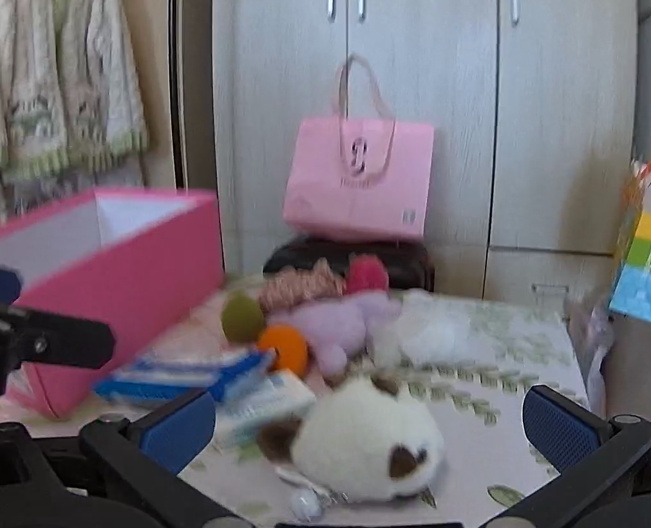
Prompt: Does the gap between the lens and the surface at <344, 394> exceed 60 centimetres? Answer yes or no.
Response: no

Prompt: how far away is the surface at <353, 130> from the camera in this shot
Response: 104.7 centimetres

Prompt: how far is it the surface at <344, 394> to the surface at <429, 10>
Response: 100.1 centimetres

